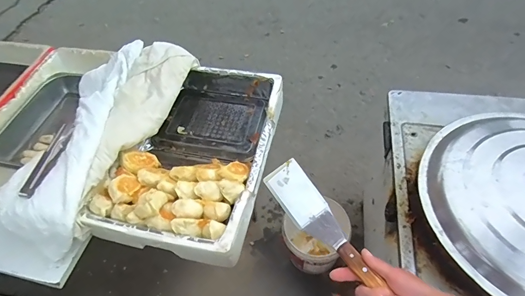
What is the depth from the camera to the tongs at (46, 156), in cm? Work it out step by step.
Edge pixels: (72, 123), (24, 197)
Real size across the view ≈ 22.0 cm
Size in pixels = √((72 - 24)² + (197 - 123)²) = 88 px
Focal length ≈ 330 px
Distance = focal length · real size / size in pixels = 330 · 22.0 / 88 = 82.5 cm
